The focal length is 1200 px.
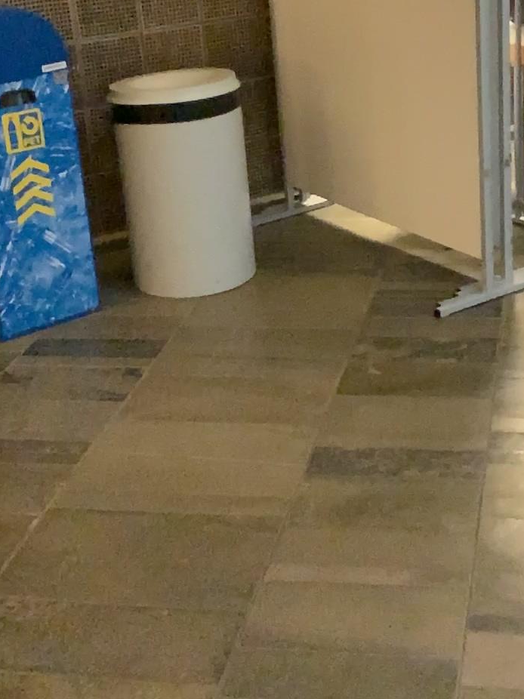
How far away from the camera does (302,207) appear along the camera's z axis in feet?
15.8

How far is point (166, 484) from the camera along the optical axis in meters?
3.09

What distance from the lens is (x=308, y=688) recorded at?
2361 millimetres

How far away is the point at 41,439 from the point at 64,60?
5.18 ft

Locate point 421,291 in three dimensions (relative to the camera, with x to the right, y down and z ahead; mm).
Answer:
(535, -191, 4028)

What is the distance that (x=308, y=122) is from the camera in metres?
4.64

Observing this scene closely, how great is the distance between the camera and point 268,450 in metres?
3.21

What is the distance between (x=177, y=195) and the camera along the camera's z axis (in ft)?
13.3

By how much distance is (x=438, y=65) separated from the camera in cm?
381

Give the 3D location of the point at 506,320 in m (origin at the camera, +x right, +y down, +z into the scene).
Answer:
(0.77, -0.09, 3.78)

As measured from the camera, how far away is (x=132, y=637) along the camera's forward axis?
2.55m

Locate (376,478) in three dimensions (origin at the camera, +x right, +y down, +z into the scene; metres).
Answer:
(0.28, 0.32, 3.03)

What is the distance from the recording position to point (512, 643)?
7.90ft
